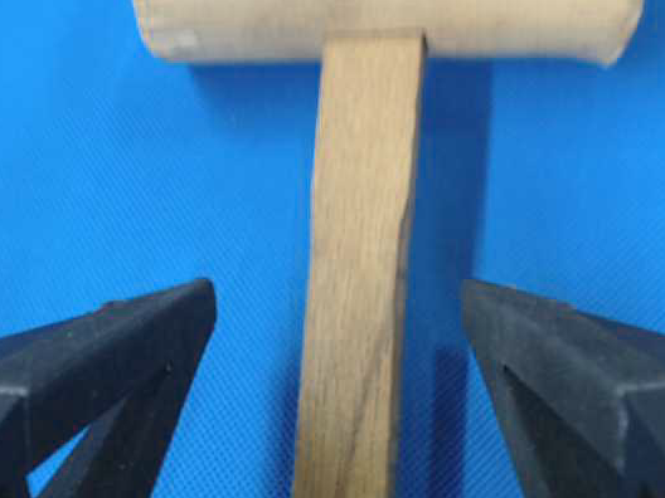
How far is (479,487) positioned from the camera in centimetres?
15.3

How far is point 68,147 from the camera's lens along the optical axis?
20.7 centimetres

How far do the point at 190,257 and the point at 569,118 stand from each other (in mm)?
91

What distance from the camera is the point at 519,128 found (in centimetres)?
18.6

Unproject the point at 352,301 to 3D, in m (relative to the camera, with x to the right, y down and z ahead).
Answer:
(0.004, 0.010, 0.153)

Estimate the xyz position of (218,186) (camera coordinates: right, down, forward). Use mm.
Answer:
(-27, -15, 194)

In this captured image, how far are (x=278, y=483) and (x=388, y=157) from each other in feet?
0.22

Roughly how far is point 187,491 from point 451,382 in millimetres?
57

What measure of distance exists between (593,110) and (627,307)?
48mm

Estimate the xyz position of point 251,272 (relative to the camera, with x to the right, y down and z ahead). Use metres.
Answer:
(-0.018, 0.005, 0.182)

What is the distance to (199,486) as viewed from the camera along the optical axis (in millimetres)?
164

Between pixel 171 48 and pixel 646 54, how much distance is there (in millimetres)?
108

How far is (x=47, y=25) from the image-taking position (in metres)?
0.23

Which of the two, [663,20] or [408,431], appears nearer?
[408,431]

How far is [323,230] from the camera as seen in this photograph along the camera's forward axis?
0.520 feet

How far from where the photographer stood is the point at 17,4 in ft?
0.77

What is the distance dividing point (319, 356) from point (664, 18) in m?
0.12

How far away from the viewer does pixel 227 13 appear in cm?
17.1

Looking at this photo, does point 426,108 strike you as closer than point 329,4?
No

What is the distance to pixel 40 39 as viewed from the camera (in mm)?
225
